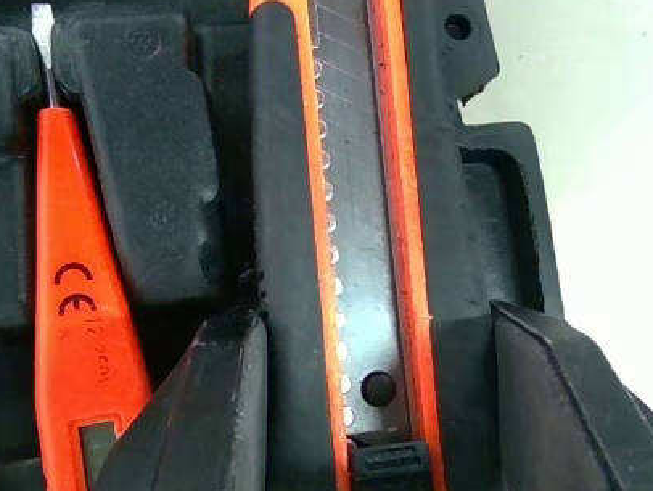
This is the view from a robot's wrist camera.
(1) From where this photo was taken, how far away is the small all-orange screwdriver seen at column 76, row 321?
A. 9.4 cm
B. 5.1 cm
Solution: A
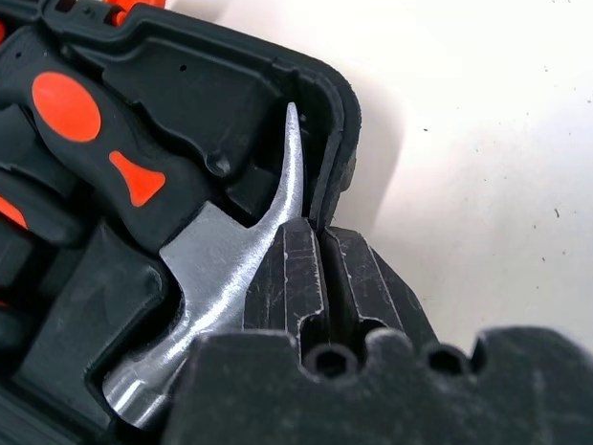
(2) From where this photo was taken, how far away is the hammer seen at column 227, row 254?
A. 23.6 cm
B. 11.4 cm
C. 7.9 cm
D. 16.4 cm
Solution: B
